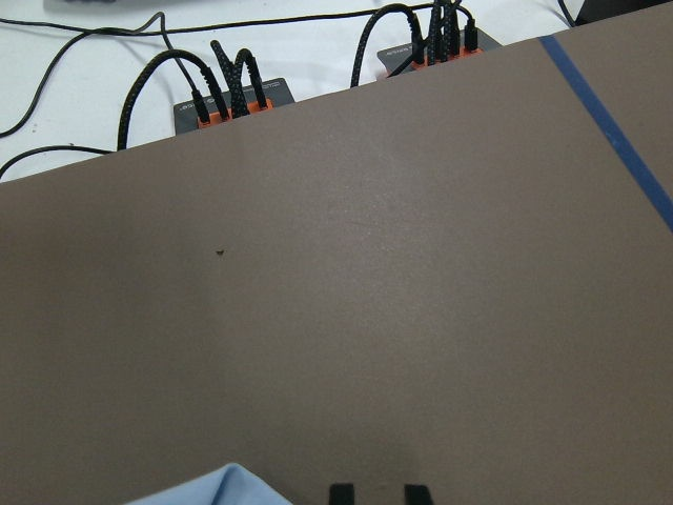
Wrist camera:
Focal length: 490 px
Camera distance of the spot at pixel (515, 60)? Measure in m. 0.290 m.
Who's closer to the camera, the spot at pixel (536, 486) or the spot at pixel (308, 225)? The spot at pixel (536, 486), I think.
The spot at pixel (517, 51) — depth? Measure in m. Depth: 0.293 m.
please estimate depth for the spot at pixel (441, 251)
Measure in m. Maybe 0.235 m.
What distance is the spot at pixel (510, 160) from the camera at? Measure in m. 0.258 m from the camera.
What's the distance from my viewpoint to the spot at pixel (61, 80)? Measure in m. Approximately 0.437 m.
